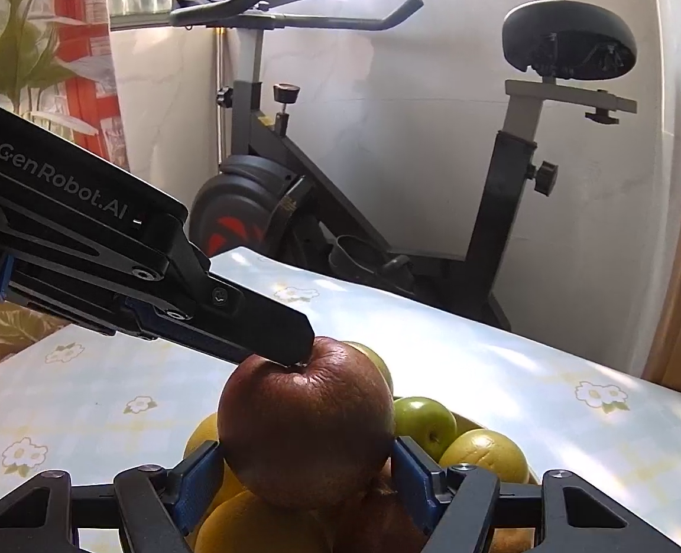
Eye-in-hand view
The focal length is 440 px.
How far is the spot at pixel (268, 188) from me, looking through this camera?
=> 939 mm
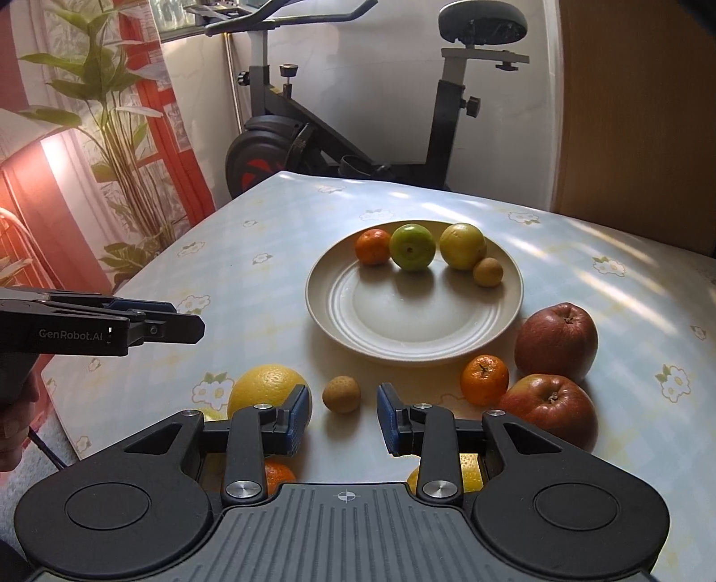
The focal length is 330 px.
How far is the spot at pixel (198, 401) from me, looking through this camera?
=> 265 mm
